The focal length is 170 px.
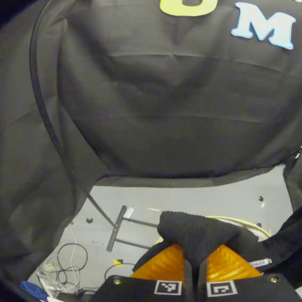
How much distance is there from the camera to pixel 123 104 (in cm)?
80.2

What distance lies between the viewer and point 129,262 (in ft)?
2.421

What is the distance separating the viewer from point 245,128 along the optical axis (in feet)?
2.657

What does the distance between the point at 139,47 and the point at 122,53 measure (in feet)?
0.258

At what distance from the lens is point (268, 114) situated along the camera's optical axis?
72.4cm

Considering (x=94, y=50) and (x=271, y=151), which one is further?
(x=271, y=151)

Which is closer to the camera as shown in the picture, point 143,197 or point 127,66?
point 127,66

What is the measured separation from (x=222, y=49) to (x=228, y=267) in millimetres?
799

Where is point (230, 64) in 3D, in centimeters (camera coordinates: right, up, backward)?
(32.0, 44.5, -59.6)

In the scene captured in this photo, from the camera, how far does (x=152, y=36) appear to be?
580 millimetres

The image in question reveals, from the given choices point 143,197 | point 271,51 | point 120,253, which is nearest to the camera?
point 271,51

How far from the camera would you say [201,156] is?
3.255ft

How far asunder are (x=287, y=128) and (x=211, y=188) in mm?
673

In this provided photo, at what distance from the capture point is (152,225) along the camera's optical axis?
2.981 ft

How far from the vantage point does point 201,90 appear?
709 millimetres

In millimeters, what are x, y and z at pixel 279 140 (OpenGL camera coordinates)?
(798, 87, -837)

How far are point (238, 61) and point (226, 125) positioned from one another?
384 mm

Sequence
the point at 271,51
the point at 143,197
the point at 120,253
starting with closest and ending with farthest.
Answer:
the point at 271,51
the point at 120,253
the point at 143,197

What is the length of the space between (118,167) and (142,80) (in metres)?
0.653

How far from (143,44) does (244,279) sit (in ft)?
2.690

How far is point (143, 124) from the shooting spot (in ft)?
2.869

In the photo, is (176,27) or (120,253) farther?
(120,253)

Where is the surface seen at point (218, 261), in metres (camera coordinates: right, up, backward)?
(0.038, -0.083, -0.082)
